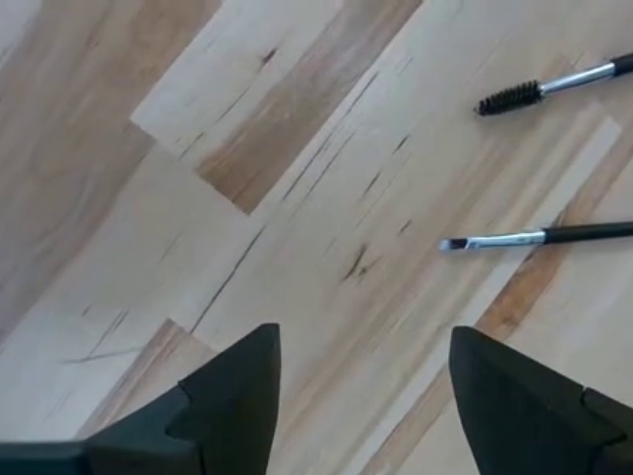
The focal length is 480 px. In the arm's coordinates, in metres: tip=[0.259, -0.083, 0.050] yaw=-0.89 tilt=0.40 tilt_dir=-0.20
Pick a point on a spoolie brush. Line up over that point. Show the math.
Spoolie brush: pixel (622, 66)
Spot straight below the gripper: (316, 311)
Gap right in the image ≈ 0.111 m
Gap up in the image ≈ 0.085 m
Image right, in the arm's axes = (cos(yaw), sin(yaw)) = (cos(-0.89), sin(-0.89)) = (0.629, -0.777)
Image up, in the arm's axes = (-sin(yaw), cos(yaw)) = (0.777, 0.629)
Move = gap right × image right + gap up × image up = 0.111 × (0.629, -0.777) + 0.085 × (0.777, 0.629) = (0.136, -0.033) m
Goal = tip + move = (0.259, -0.083) + (0.136, -0.033) = (0.395, -0.116) m
Length of the move = √(0.136² + (-0.033)²) = 0.140 m
Lined up before moving (within 0.02 m)? 0.140 ≥ 0.02, so no
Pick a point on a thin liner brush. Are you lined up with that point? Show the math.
Thin liner brush: pixel (600, 232)
Spot straight below the gripper: (316, 311)
Gap right in the image ≈ 0.108 m
Gap up in the image ≈ 0.026 m
Image right, in the arm's axes = (cos(yaw), sin(yaw)) = (cos(-0.89), sin(-0.89)) = (0.629, -0.777)
Image up, in the arm's axes = (-sin(yaw), cos(yaw)) = (0.777, 0.629)
Move = gap right × image right + gap up × image up = 0.108 × (0.629, -0.777) + 0.026 × (0.777, 0.629) = (0.088, -0.068) m
Goal = tip + move = (0.259, -0.083) + (0.088, -0.068) = (0.347, -0.151) m
Length of the move = √(0.088² + (-0.068)²) = 0.111 m
Lined up (within 0.02 m)? 0.111 ≥ 0.02, so no
